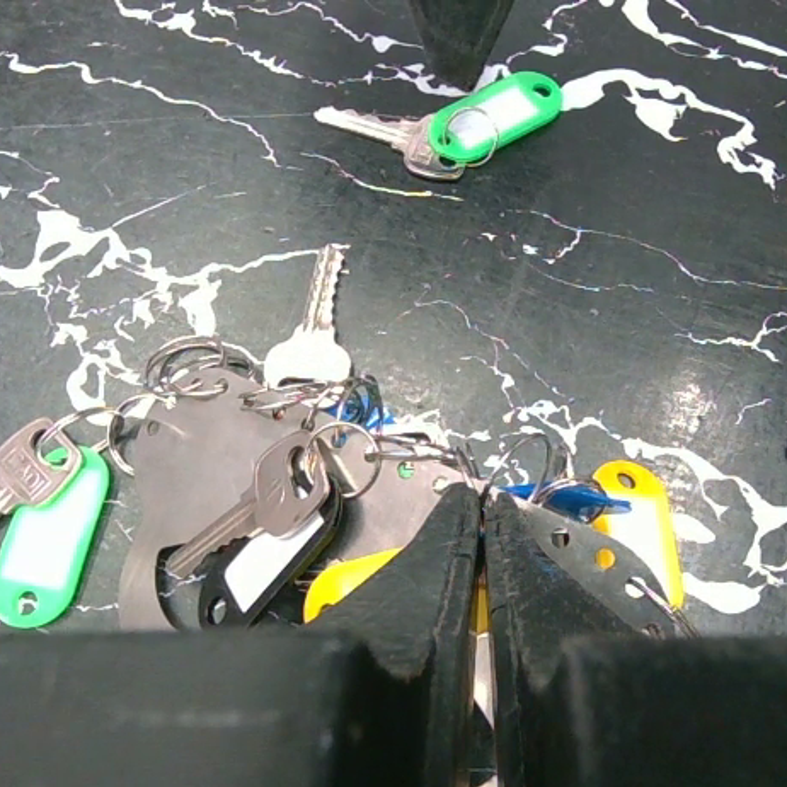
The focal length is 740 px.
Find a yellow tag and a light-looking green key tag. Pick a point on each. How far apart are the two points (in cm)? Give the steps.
Yellow tag: pixel (639, 527), depth ≈ 19.0 cm
Light-looking green key tag: pixel (51, 528), depth ≈ 19.4 cm
Offset in the image plane ≈ 15.5 cm
Depth offset = 19.4 − 19.0 = 0.4 cm
Straight-line distance = √(offset in the image plane² + depth offset²) = √(15.5² + 0.4²) = 15.5 cm
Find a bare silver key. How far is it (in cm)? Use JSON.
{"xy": [26, 481], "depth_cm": 19.9}
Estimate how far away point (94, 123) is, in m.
0.236
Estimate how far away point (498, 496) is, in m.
0.136
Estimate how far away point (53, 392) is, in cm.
20.8
